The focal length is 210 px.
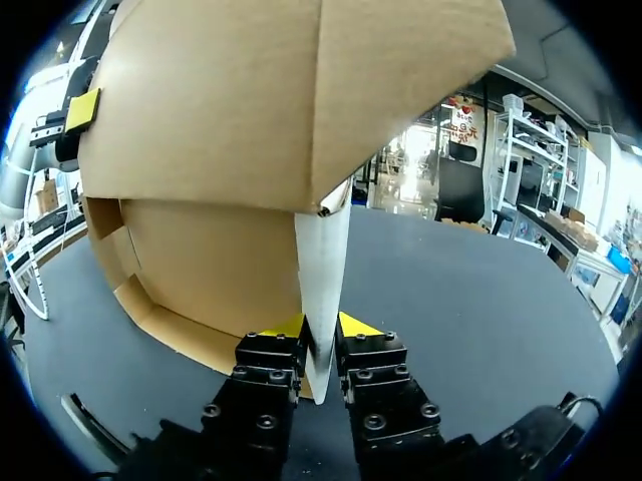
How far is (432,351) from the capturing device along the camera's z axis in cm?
14.6

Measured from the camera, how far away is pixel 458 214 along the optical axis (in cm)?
138.8

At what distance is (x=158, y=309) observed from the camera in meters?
0.165

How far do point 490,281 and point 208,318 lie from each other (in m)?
0.349

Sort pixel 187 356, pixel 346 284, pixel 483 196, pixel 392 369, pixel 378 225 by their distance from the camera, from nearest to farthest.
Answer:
pixel 392 369 → pixel 187 356 → pixel 346 284 → pixel 378 225 → pixel 483 196

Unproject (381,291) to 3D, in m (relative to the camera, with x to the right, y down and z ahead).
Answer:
(0.065, 0.056, 0.224)

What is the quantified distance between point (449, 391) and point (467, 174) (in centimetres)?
181.0

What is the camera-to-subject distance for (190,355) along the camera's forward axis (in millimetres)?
130

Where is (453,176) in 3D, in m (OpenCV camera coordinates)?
(1.027, -0.504, 1.382)

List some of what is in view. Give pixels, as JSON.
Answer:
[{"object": "box", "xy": [222, 111]}]

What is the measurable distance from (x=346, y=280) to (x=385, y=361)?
0.171 metres

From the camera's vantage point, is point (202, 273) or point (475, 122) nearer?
point (202, 273)

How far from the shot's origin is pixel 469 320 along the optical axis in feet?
0.568

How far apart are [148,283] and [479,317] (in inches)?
13.66

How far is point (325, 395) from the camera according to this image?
0.112 metres

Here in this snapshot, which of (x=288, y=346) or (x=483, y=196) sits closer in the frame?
(x=288, y=346)

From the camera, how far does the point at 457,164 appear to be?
139.6 centimetres

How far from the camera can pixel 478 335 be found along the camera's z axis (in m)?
0.152
